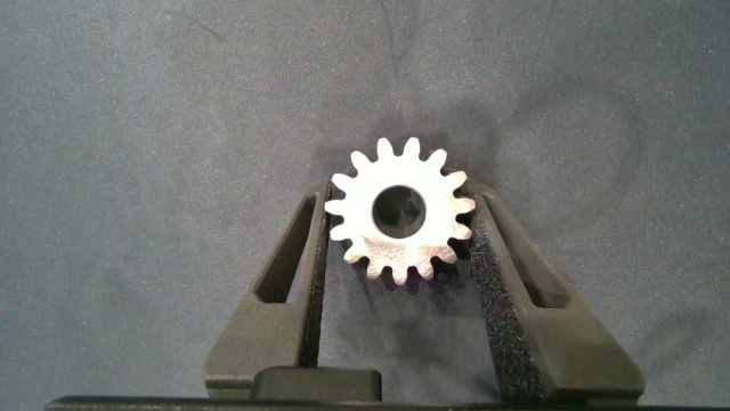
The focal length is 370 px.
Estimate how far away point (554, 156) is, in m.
0.12
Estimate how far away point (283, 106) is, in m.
0.12
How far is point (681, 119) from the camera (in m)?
0.11
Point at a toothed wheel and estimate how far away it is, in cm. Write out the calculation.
Position in the image: (399, 209)
Edges: (386, 140), (412, 266)
Apparent span = √((412 - 386)² + (266 - 140)²) = 129 px
Physical span ≈ 3.9 cm
Depth = focal length · physical span / apparent span = 370 · 3.9 / 129 = 11.2 cm
